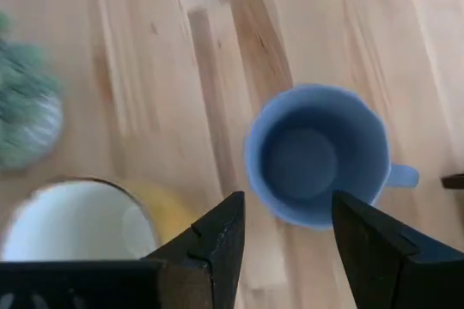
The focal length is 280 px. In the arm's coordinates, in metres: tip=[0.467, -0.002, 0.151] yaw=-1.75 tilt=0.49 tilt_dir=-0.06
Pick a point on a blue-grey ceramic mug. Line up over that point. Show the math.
Blue-grey ceramic mug: pixel (316, 142)
Going straight down, the gripper lands at: (285, 195)
Gap right in the image ≈ 0.030 m
Gap up in the image ≈ 0.049 m
Image right, in the arm's axes = (cos(yaw), sin(yaw)) = (cos(-1.75), sin(-1.75)) = (-0.178, -0.984)
Image up, in the arm's axes = (-sin(yaw), cos(yaw)) = (0.984, -0.178)
Move = gap right · image right + gap up · image up = 0.030 · (-0.178, -0.984) + 0.049 · (0.984, -0.178) = (0.043, -0.038) m
Target = tip + move = (0.467, -0.002) + (0.043, -0.038) = (0.510, -0.040) m
Distance to move = √(0.043² + (-0.038)²) = 0.057 m
Already lined up (within 0.02 m)? 0.057 ≥ 0.02, so no
